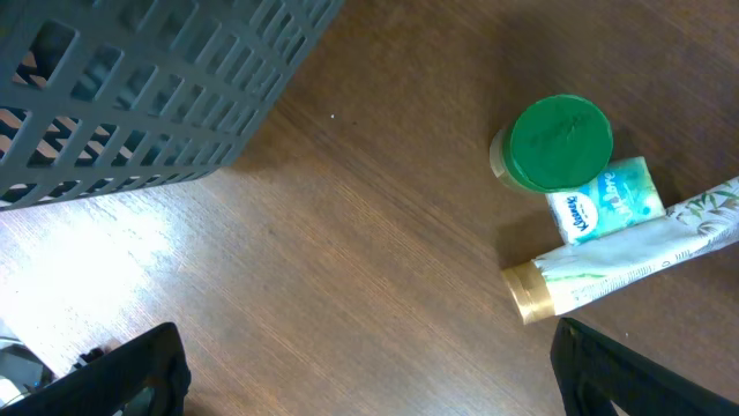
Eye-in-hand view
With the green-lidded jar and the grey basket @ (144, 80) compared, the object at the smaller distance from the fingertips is the grey basket.
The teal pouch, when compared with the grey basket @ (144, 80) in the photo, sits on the right.
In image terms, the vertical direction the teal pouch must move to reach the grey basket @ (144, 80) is up.
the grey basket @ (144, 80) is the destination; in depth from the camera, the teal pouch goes closer
